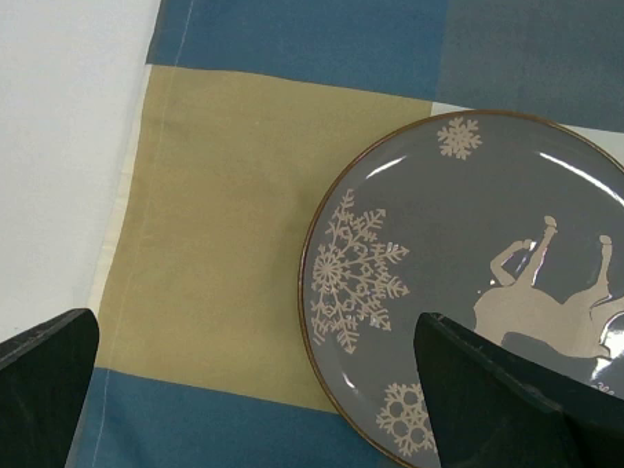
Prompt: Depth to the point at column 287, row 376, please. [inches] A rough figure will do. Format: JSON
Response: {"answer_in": 12}

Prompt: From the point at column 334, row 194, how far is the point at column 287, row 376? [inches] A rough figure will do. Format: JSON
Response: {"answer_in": 4}

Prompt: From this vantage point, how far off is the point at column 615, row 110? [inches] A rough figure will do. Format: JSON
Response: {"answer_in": 13}

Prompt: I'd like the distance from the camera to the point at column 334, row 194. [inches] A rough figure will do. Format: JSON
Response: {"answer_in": 12}

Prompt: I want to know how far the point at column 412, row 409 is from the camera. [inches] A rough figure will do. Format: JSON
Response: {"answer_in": 12}

